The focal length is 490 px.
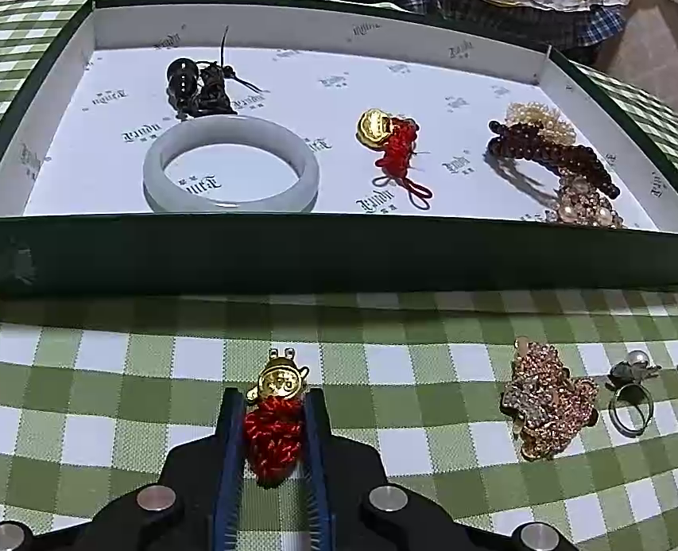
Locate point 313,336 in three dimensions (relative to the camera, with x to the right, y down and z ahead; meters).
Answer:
(-0.007, 0.018, 0.145)

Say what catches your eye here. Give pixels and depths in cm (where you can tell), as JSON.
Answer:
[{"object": "green tray", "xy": [339, 265], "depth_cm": 14.6}, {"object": "pale jade bangle", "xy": [231, 165]}, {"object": "dark red bead string", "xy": [545, 157]}, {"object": "red knotted charm", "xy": [273, 437], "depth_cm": 11.4}]

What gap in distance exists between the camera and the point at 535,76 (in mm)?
329

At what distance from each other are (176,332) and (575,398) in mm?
129

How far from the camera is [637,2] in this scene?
1.206 m

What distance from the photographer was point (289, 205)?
0.565 ft

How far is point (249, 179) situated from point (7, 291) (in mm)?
100

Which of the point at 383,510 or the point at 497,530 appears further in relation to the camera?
the point at 497,530

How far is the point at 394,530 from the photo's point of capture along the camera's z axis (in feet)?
0.232

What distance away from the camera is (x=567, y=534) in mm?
116

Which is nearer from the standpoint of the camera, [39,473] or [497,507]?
[39,473]

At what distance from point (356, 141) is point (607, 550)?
0.194 meters

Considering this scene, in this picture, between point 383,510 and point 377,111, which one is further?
point 377,111

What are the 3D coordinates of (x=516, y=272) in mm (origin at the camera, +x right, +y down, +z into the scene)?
(64, -1, 168)

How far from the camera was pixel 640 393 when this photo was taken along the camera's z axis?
15.8cm

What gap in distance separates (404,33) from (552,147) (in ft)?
0.436

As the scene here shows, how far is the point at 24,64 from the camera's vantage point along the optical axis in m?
0.231

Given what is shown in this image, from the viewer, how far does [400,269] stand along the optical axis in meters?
0.154
